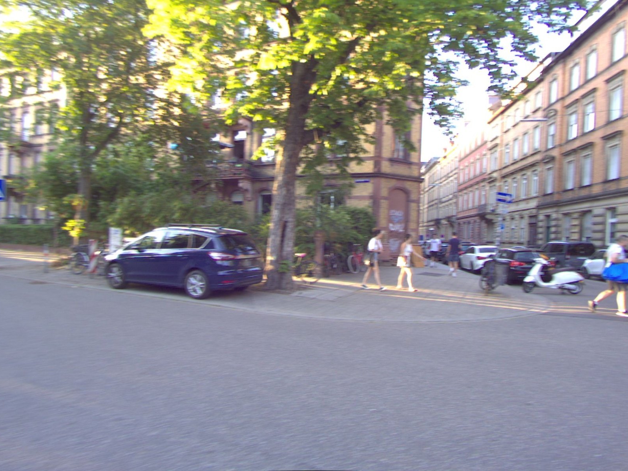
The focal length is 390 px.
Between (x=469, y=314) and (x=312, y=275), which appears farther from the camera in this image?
(x=312, y=275)

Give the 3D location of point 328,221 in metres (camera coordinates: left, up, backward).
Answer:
(-0.54, 0.50, -14.12)

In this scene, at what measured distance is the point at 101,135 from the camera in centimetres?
1444

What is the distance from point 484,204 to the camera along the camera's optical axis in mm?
45262

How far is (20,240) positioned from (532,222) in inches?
1481

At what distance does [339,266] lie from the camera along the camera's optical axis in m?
14.8

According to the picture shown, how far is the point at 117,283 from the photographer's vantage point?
34.1 feet

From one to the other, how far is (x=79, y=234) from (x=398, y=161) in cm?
1506

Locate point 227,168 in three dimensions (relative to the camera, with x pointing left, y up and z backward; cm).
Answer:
(539, 399, -2409)

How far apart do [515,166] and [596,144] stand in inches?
475

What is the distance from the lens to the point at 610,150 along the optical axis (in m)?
23.7

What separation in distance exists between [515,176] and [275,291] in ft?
114

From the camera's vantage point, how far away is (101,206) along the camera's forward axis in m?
17.9

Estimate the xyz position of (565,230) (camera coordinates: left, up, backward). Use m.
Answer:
(-18.62, 0.39, -28.61)

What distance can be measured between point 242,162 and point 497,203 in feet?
51.2

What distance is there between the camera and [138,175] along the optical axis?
20499 millimetres

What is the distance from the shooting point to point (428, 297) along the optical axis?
9.98m

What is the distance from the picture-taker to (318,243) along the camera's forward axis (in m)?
13.5

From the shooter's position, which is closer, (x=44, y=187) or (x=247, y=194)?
(x=44, y=187)

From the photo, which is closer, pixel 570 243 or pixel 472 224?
pixel 570 243

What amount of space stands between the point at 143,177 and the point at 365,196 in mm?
12718

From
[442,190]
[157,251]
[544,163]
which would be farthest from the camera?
[442,190]

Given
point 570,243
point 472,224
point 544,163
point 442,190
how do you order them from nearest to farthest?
point 570,243, point 544,163, point 472,224, point 442,190
